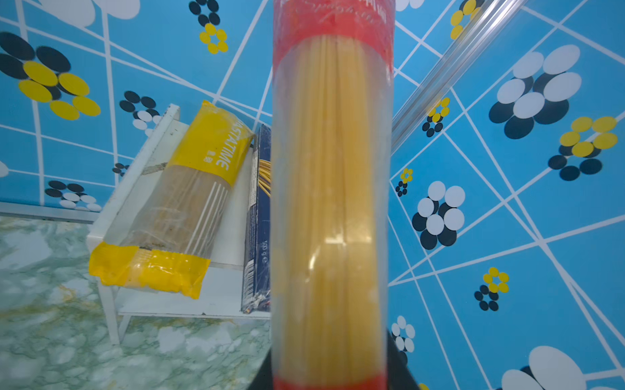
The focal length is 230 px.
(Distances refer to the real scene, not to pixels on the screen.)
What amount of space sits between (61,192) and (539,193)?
843mm

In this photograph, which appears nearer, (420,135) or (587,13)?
(587,13)

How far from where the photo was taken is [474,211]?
0.340m

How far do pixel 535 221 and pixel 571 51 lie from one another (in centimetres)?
21.1

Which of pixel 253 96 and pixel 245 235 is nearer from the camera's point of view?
pixel 245 235

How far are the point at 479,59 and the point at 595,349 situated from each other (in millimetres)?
402

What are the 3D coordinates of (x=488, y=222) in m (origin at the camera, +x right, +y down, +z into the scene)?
(0.264, 0.038, 0.321)

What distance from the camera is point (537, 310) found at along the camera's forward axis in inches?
10.22

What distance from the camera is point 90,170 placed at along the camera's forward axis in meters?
0.481

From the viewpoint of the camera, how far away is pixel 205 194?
254 millimetres

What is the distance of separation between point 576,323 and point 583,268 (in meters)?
0.058

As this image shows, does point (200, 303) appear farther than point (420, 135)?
No

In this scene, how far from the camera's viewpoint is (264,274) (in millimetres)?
228

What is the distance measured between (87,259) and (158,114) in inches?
12.29

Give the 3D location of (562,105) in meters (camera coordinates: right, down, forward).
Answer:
(0.321, -0.109, 0.263)

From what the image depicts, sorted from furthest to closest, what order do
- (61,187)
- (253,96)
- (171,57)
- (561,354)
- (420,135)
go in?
(61,187)
(420,135)
(253,96)
(171,57)
(561,354)

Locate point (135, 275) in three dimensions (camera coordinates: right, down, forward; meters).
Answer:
(-0.140, 0.060, 0.192)

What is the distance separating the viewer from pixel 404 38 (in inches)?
14.35

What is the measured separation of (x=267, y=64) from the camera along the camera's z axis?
1.226 ft

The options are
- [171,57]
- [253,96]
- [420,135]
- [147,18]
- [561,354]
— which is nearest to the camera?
[561,354]

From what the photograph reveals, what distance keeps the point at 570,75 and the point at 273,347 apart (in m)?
0.431

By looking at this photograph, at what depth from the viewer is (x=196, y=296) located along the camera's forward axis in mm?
207

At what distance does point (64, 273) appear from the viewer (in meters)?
0.458
